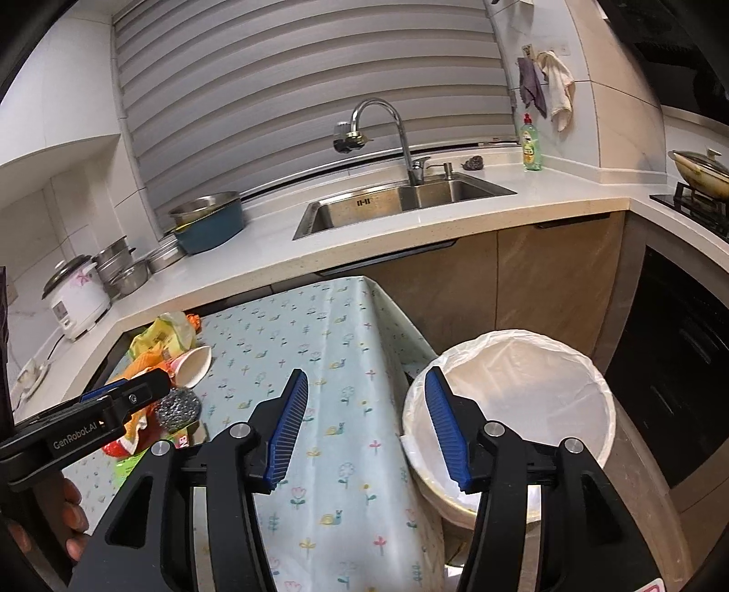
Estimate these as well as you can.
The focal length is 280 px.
**Question:** Tell me how far it is between the surface at (x=503, y=265) and the dish soap bottle near (x=531, y=146). Use cm. No need to be exact. Spell it out.
**Answer:** fifty-nine centimetres

**Question:** Tell me how far it is between the surface at (x=330, y=178) and the surface at (x=254, y=76). Use cm. No need to be exact. Spell it out.
**Answer:** fifty-four centimetres

**Question:** Tell me how far it is between the surface at (x=319, y=303) and the surface at (x=558, y=461). Use cm. No need to be exact. Spell it out.
**Answer:** forty-six centimetres

**Question:** Tell me how far it is between the surface at (x=368, y=181) and the surface at (x=323, y=458). Use cm. No need to be exact. Spell it out.
**Answer:** ninety-eight centimetres

